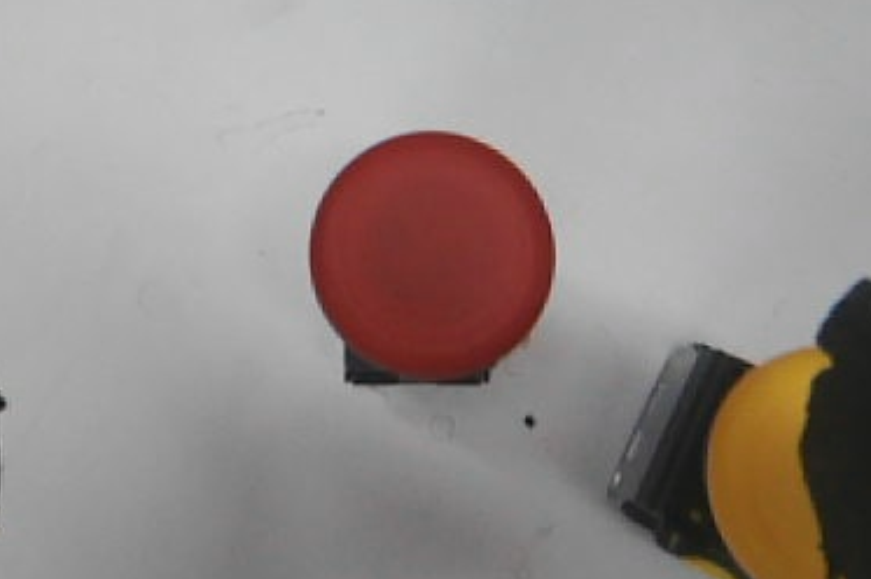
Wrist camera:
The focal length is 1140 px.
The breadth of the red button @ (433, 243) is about 3.7 cm.
